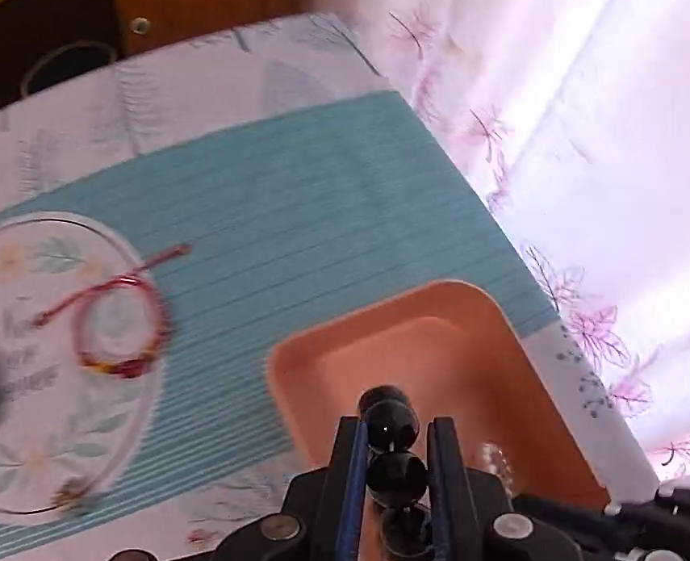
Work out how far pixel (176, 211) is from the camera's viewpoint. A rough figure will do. 32 cm.
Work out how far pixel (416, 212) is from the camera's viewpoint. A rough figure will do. 35 cm.
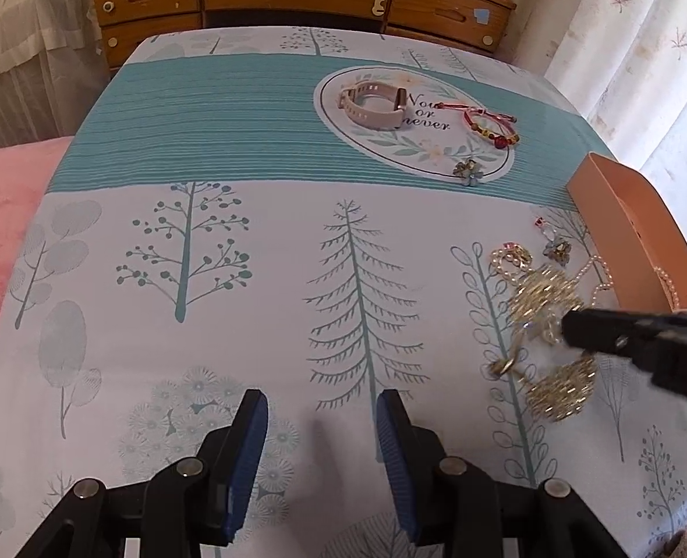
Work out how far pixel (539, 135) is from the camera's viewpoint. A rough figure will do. 36 cm.
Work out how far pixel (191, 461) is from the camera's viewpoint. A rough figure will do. 7 cm.
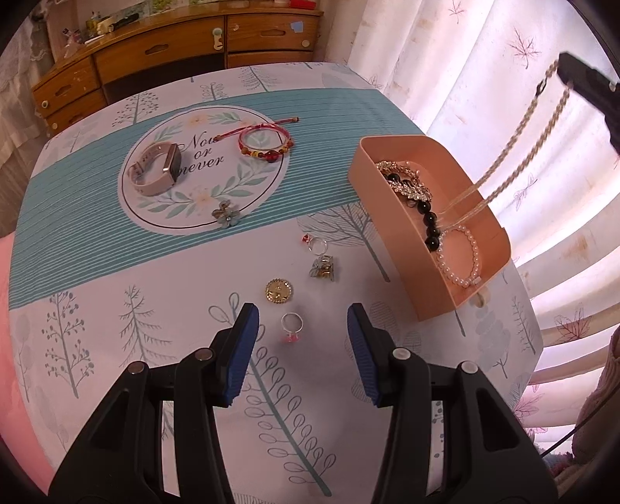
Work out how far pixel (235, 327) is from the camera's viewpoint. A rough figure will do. 10 cm.
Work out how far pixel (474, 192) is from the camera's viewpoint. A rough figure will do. 22 cm.
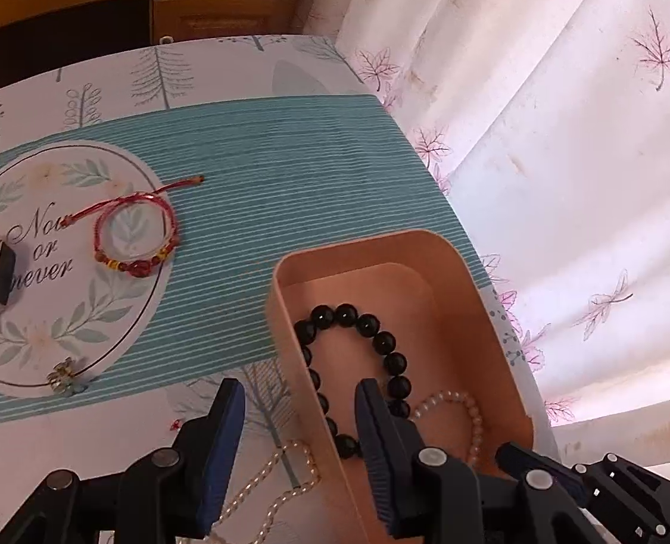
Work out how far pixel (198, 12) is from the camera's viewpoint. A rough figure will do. 65 cm.
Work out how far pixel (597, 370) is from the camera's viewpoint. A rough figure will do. 29 cm.
